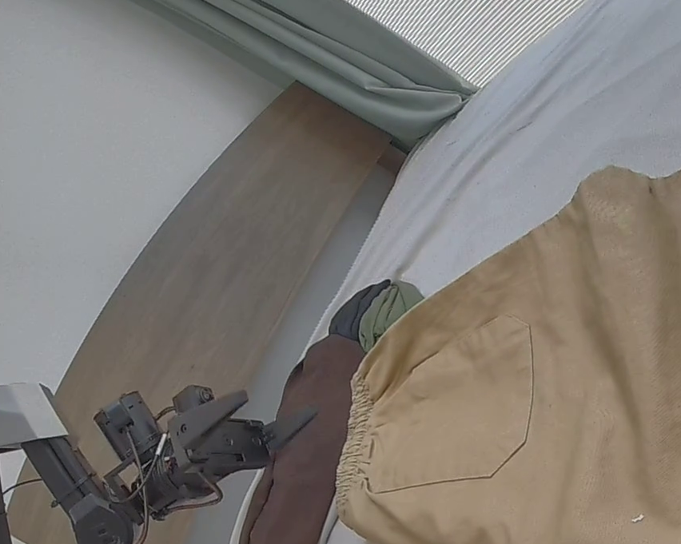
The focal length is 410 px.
**Please tell me the depth of the spot at 482,347 as seen from the camera.**
roughly 11.3 inches

**Is distance camera to the spot at 420,157 smaller than 80 inches?**
yes

**Distance, the spot at 391,148 to the spot at 666,17?**
roughly 43.5 inches

**Does the spot at 391,148 appear deeper in the image than the spot at 336,238?**
yes

